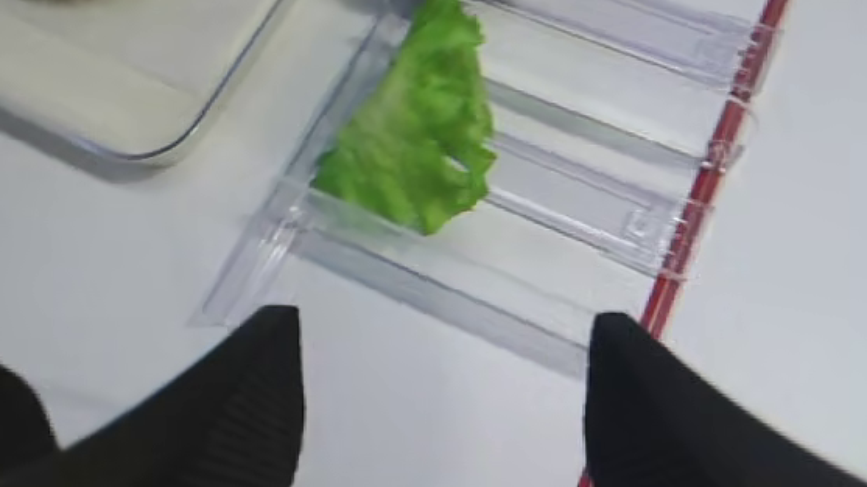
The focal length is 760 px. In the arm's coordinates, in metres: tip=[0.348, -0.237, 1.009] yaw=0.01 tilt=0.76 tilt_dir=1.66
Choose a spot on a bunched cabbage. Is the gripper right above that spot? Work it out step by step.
Bunched cabbage: at (413, 128)
Going straight down, the gripper lands at: (486, 435)
Error right in the image ~ -0.027 m
Error up in the image ~ 0.112 m
Image right, in the arm's axes = (cos(yaw), sin(yaw)) = (cos(0.01), sin(0.01)) = (1.000, 0.010)
Image up, in the arm's axes = (-sin(yaw), cos(yaw)) = (-0.010, 1.000)
Move = error right * image right + error up * image up = -0.027 * (1.000, 0.010) + 0.112 * (-0.010, 1.000) = (-0.028, 0.112) m
Target = tip + move = (0.348, -0.237) + (-0.028, 0.112) = (0.320, -0.125) m
Distance to move = sqrt((-0.028)**2 + 0.112**2) = 0.115 m
Lined up (within 0.02 m)? 0.115 >= 0.02, so no
